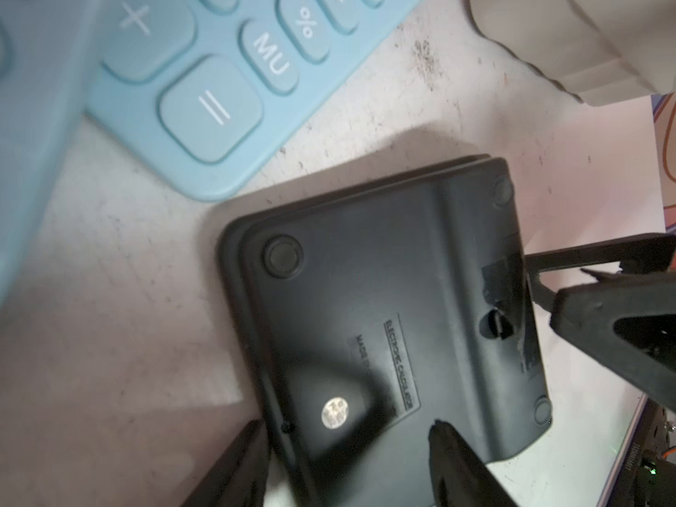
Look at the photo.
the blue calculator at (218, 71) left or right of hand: left
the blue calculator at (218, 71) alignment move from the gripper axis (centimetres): left 3.1; up 9.3
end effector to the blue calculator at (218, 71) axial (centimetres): 2.4
